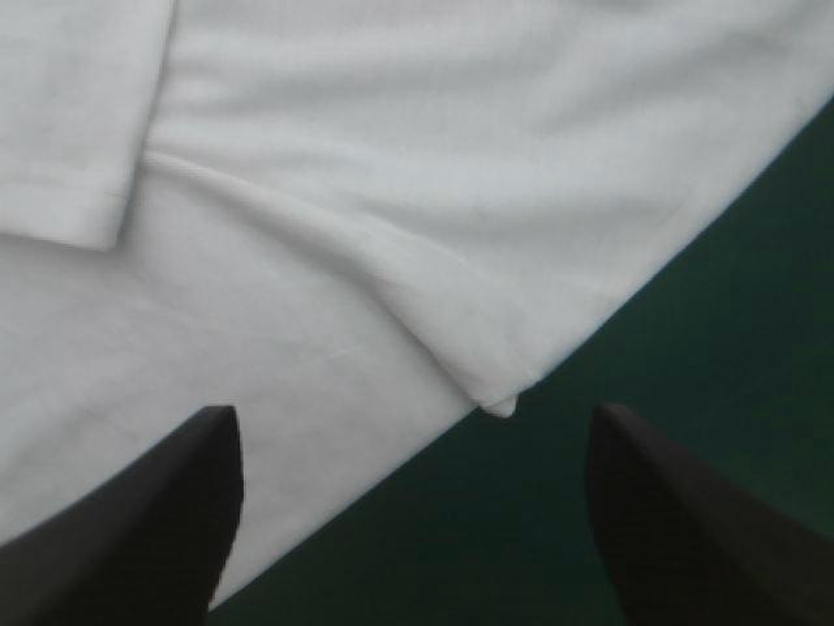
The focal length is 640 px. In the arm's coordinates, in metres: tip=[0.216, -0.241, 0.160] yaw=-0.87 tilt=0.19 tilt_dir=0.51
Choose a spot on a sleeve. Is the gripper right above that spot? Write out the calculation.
Sleeve: pixel (80, 59)
Going straight down, the gripper lands at: (406, 341)
Error right in the picture ~ -0.087 m
Error up in the picture ~ 0.083 m
Picture right, in the arm's axes = (cos(yaw), sin(yaw)) = (cos(-0.87), sin(-0.87)) = (0.645, -0.764)
Picture up, in the arm's axes = (-sin(yaw), cos(yaw)) = (0.764, 0.645)
Move = error right * picture right + error up * picture up = -0.087 * (0.645, -0.764) + 0.083 * (0.764, 0.645) = (0.007, 0.120) m
Goal = tip + move = (0.216, -0.241) + (0.007, 0.120) = (0.223, -0.121) m
Distance to move = sqrt(0.007**2 + 0.120**2) = 0.120 m
Lined up (within 0.02 m)? 0.120 >= 0.02, so no
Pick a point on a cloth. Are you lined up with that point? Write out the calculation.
Cloth: pixel (398, 201)
Going straight down, the gripper lands at: (406, 341)
Error right in the picture ~ -0.001 m
Error up in the picture ~ 0.042 m
Picture right, in the arm's axes = (cos(yaw), sin(yaw)) = (cos(-0.87), sin(-0.87)) = (0.645, -0.764)
Picture up, in the arm's axes = (-sin(yaw), cos(yaw)) = (0.764, 0.645)
Move = error right * picture right + error up * picture up = -0.001 * (0.645, -0.764) + 0.042 * (0.764, 0.645) = (0.031, 0.028) m
Goal = tip + move = (0.216, -0.241) + (0.031, 0.028) = (0.247, -0.213) m
Distance to move = sqrt(0.031**2 + 0.028**2) = 0.042 m
Lined up (within 0.02 m)? 0.042 >= 0.02, so no
